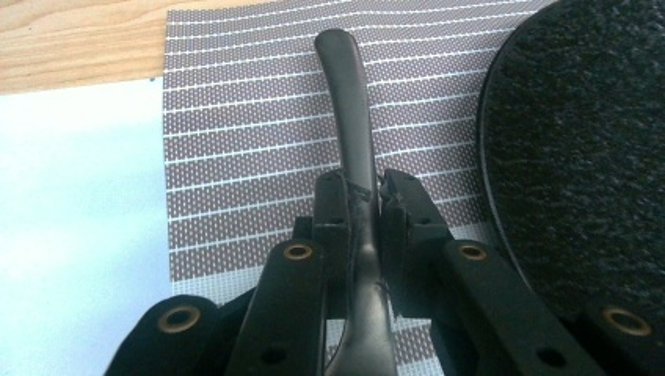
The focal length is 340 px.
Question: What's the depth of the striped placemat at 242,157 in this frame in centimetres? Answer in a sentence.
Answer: The camera is 14.9cm from the striped placemat at 242,157.

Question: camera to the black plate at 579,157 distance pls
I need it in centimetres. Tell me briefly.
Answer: Somewhere near 14.6cm.

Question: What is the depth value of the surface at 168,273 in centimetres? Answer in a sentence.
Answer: It's about 13.0cm away.

